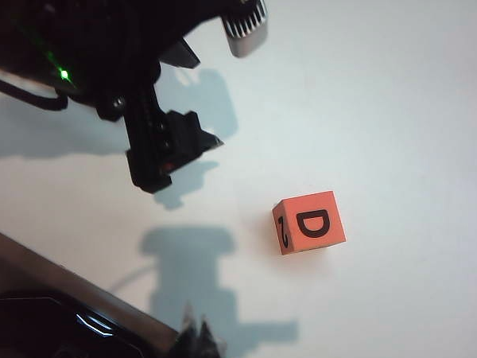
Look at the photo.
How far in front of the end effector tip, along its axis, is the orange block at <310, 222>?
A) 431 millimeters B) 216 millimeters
B) 216 millimeters
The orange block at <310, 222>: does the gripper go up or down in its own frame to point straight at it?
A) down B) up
A) down
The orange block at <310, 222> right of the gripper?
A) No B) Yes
B) Yes
